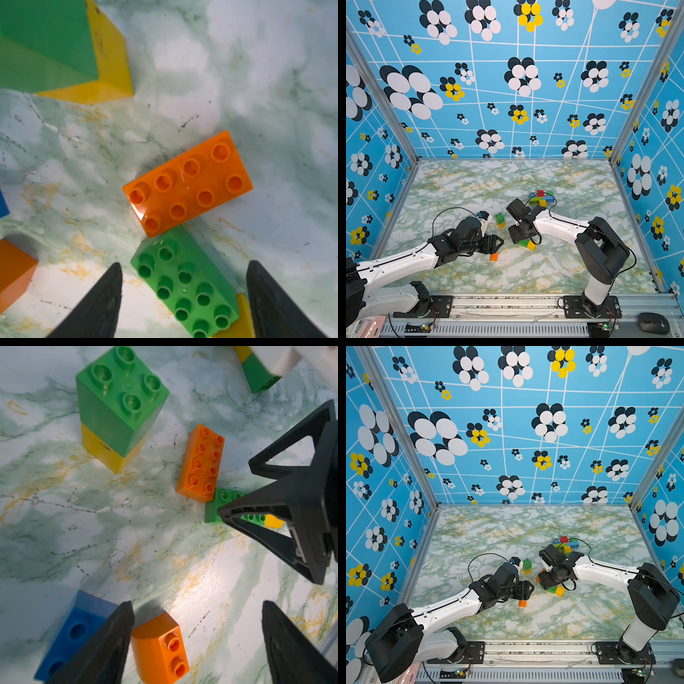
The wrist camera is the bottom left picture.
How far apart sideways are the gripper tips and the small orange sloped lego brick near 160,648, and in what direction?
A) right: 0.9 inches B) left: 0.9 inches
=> B) left: 0.9 inches
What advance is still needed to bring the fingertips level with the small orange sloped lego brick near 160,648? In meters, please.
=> 0.011 meters
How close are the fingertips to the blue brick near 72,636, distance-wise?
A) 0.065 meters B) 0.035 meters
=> A) 0.065 meters
